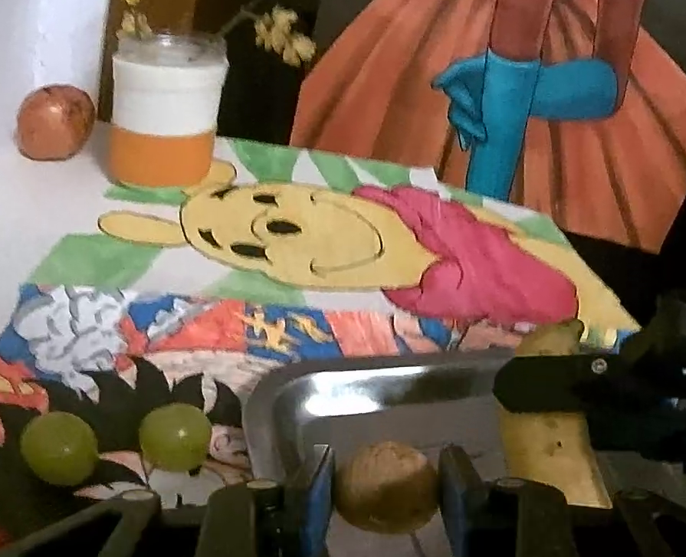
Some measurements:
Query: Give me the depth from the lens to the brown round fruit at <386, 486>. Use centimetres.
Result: 11.9 cm
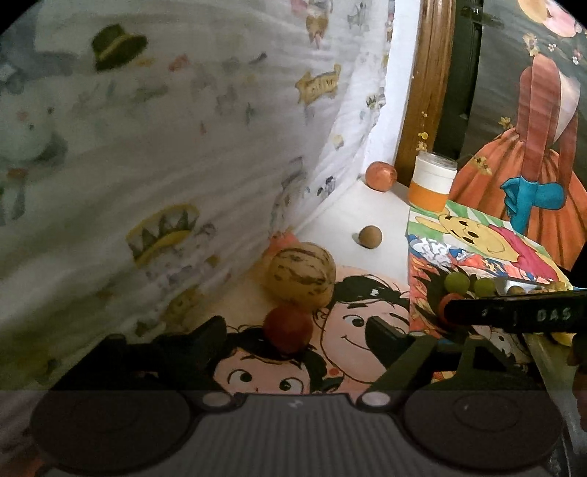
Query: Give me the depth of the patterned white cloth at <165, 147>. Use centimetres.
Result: 7.5 cm
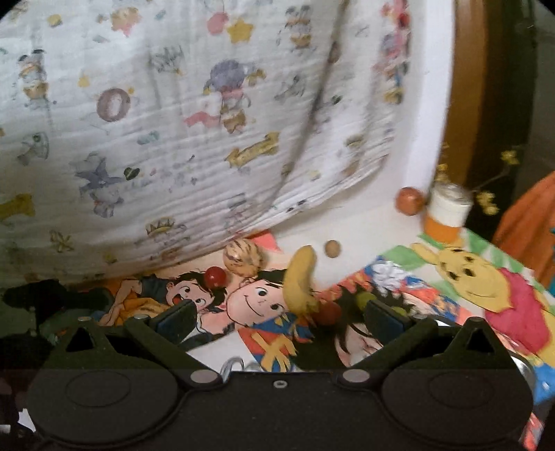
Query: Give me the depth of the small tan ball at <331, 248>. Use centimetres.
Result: 38.7 cm
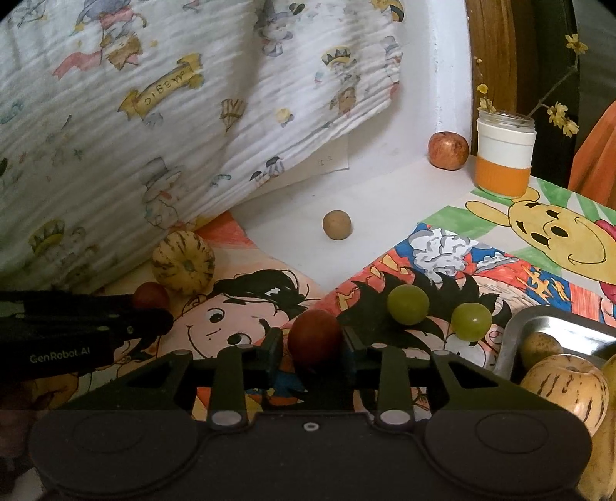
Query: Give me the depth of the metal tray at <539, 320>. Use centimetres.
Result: 14.1 cm
